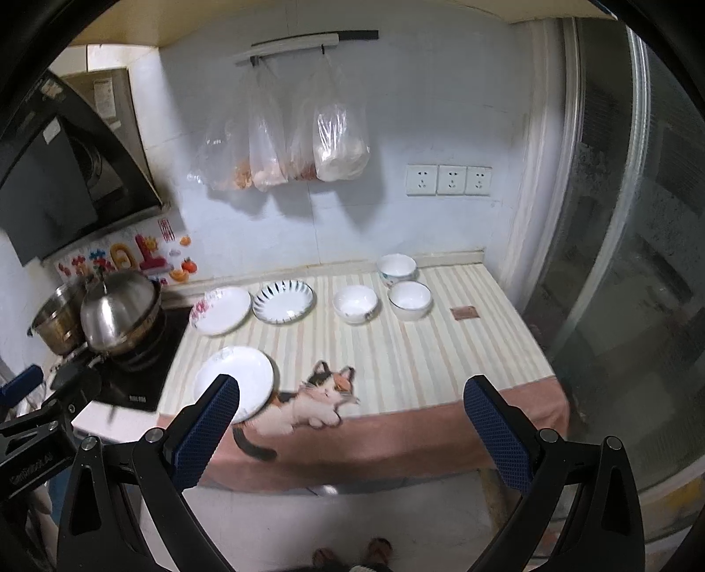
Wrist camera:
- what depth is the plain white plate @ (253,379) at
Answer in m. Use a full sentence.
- The plain white plate @ (253,379) lies at roughly 0.561m from the camera.
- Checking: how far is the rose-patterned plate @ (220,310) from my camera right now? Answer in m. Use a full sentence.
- By my estimate, the rose-patterned plate @ (220,310) is 0.743m from the camera.
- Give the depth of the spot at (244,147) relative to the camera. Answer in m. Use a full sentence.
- By my estimate, the spot at (244,147) is 0.485m from the camera.
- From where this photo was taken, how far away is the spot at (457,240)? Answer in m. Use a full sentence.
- Looking through the camera, the spot at (457,240) is about 0.785m away.
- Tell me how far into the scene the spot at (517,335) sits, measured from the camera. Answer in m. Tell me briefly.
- The spot at (517,335) sits 0.597m from the camera.
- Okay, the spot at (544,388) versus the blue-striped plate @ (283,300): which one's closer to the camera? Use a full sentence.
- Of the spot at (544,388) and the blue-striped plate @ (283,300), nearest the camera position is the spot at (544,388).
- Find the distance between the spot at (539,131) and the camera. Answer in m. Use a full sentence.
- The camera's distance to the spot at (539,131) comes out to 0.482m.
